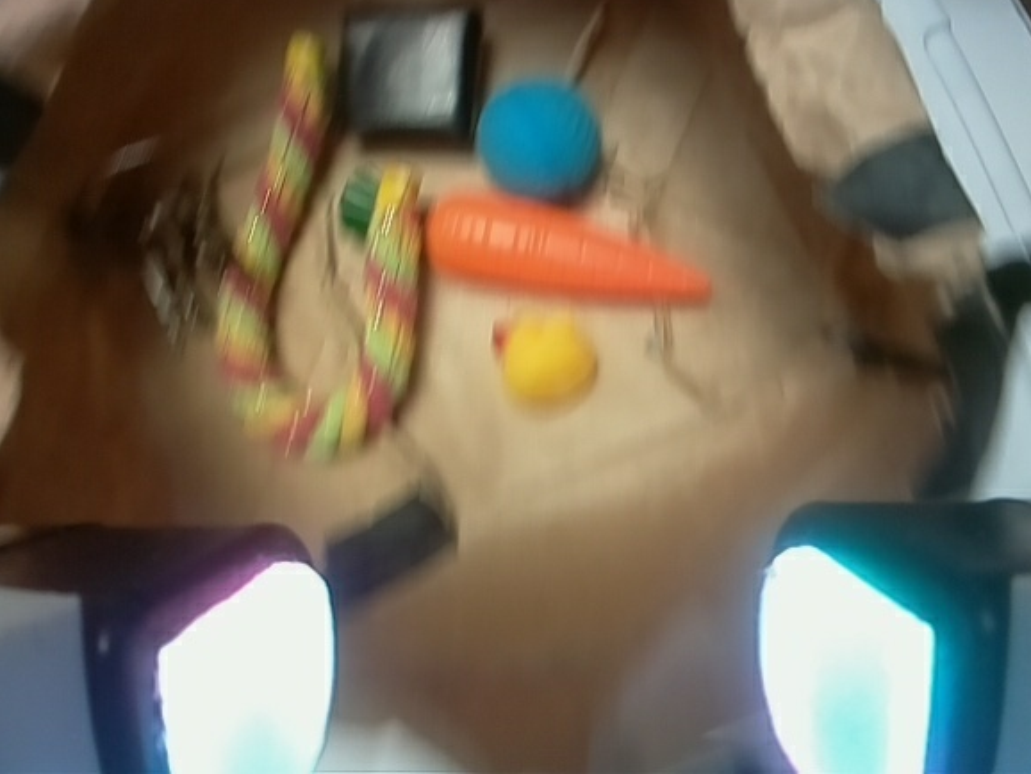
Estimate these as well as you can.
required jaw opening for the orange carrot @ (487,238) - 2.6 cm
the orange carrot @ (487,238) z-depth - 19.6 cm
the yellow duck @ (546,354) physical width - 3.2 cm
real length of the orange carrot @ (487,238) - 9.8 cm
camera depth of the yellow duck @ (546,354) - 19.6 cm
